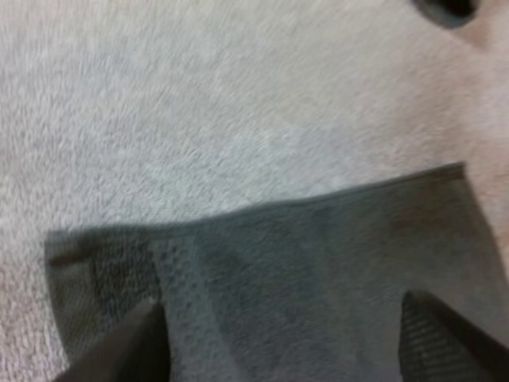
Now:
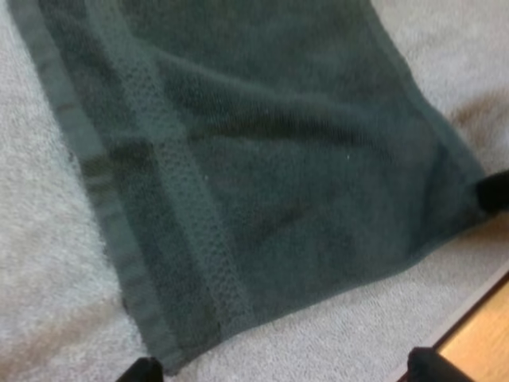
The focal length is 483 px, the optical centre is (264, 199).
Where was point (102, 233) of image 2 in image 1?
out of view
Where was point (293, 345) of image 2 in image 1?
out of view
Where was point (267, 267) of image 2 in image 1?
out of view
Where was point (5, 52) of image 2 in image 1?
out of view
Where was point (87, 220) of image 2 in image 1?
out of view
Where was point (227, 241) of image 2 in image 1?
out of view
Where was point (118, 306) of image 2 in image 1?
out of view
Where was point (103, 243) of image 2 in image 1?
out of view
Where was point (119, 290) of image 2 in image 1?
out of view
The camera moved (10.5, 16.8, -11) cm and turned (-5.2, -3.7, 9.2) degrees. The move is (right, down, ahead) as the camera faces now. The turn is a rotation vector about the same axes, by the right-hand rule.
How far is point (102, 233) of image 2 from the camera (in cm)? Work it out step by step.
Same point in image 1: out of view, so can't triangulate
Depth by eye ≈ 28.7 cm
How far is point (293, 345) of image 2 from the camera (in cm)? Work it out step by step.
Same point in image 1: out of view, so can't triangulate
Depth by eye ≈ 30.7 cm
